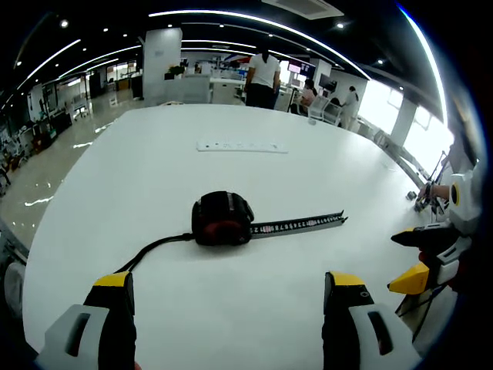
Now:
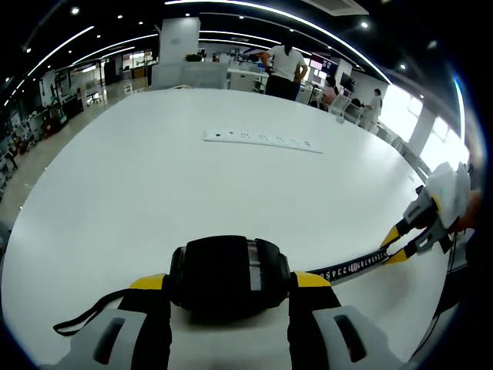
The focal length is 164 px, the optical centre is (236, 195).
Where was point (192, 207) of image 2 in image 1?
[199, 192]
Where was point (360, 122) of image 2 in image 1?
[341, 119]
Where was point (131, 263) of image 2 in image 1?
[163, 226]
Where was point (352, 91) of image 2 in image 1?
[331, 90]
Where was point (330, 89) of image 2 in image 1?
[309, 91]
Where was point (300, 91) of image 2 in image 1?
[280, 95]
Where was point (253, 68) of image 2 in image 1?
[234, 76]
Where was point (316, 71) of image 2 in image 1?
[295, 74]
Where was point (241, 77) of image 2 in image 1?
[223, 86]
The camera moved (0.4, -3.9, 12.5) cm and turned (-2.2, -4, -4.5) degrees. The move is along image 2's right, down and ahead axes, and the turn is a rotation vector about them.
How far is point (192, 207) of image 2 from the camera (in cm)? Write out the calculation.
Match in image 1: (199, 192)
Lens distortion: small
With the camera's turn undone = (199, 192) rotated by (2.2, 4, 4.5) degrees = (211, 183)
Shift in y = 183 - 207 = -24 px
Pixels from centre = 183 - 195 = -12 px
Depth = (focal length * move down - pixels from centre * move ahead) / shift = (164 * (-3.9) - (-12) * 12.5) / (-24) = (-639.6 - (-150)) / (-24) = -489.6 / (-24) = 20.4 cm
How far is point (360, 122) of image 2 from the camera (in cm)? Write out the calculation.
Match in image 1: (341, 119)
Lens distortion: too large to triangulate
Depth by eye ~ 276.2 cm
